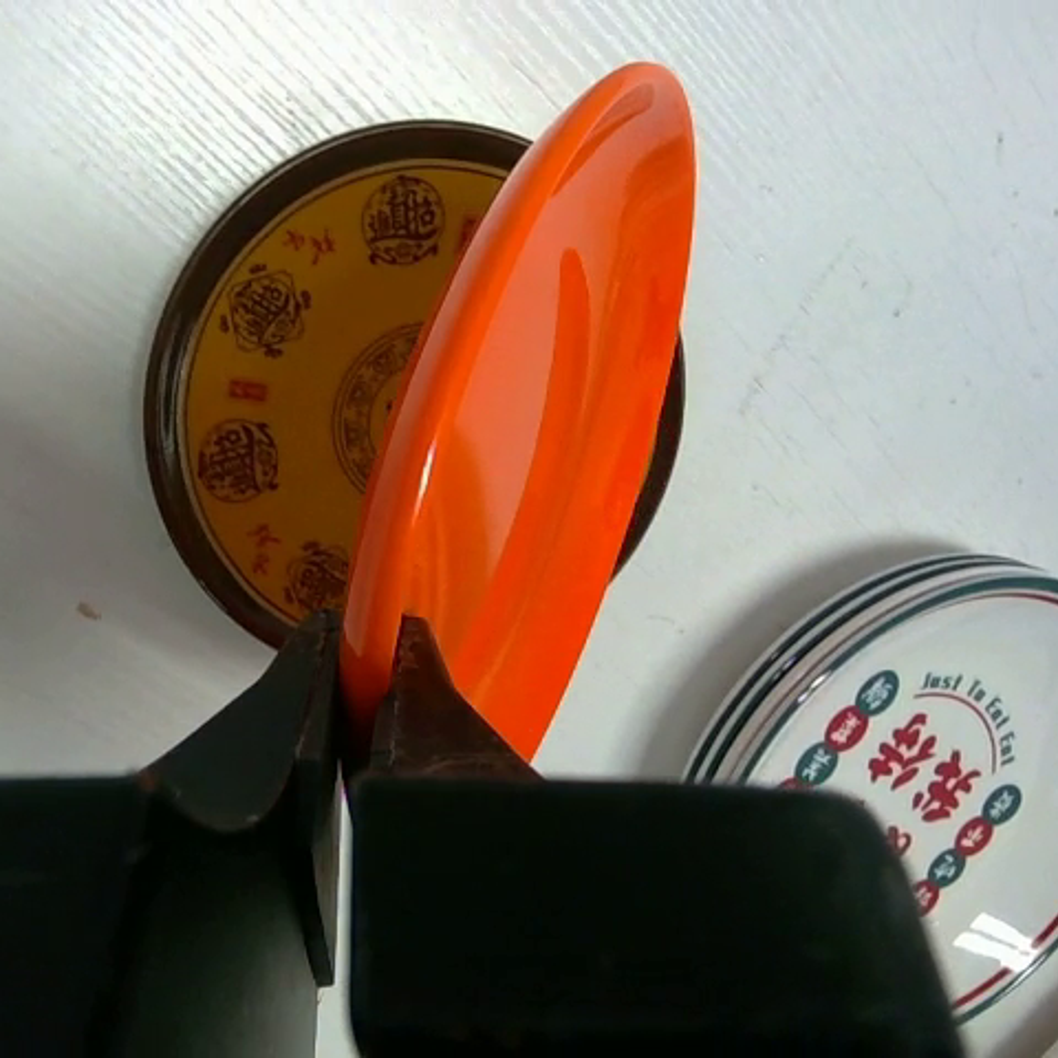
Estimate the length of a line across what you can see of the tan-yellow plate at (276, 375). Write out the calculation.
Real span ≈ 12.4 cm
Edges: (202, 582), (386, 127)
Span in the image = √((386 − 202)² + (582 − 127)²) = 491 px
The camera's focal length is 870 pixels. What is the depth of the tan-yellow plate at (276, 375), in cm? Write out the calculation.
Depth = focal length × real span ÷ span in the image = 870 × 12.4 ÷ 491 = 22.0 cm
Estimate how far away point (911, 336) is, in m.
0.285
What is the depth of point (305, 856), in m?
0.077
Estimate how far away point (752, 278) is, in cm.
26.3
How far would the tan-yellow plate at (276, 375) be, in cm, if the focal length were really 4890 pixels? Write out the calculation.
Depth = focal length × real span ÷ span in the image = 4890 × 12.4 ÷ 491 = 123.5 cm
